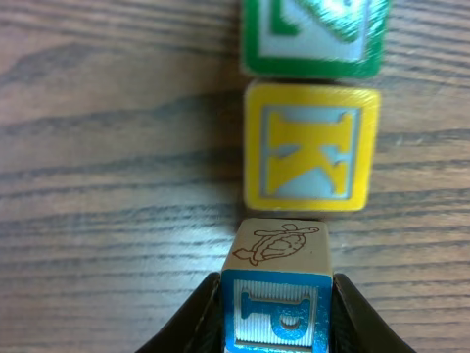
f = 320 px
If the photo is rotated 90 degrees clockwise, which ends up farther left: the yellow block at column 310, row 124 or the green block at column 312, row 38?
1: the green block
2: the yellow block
2
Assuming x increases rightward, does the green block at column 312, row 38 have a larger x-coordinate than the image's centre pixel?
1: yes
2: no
1
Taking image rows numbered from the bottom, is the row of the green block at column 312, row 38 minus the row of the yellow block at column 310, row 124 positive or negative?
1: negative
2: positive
2
